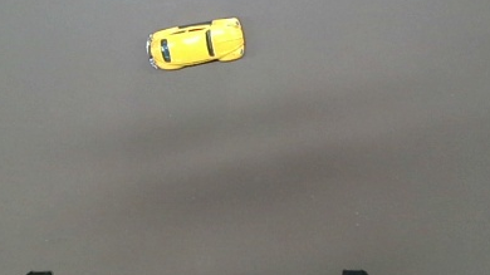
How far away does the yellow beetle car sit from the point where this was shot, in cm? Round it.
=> 54cm
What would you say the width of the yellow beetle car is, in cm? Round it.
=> 4cm
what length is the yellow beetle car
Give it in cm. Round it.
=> 11cm
